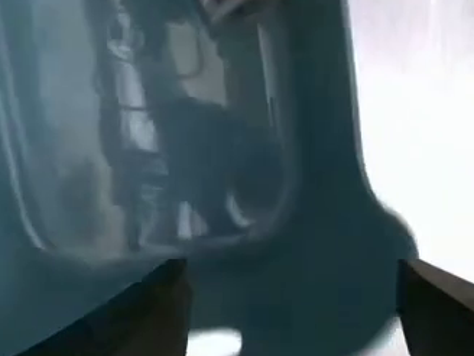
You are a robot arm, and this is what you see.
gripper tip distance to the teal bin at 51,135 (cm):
20.4
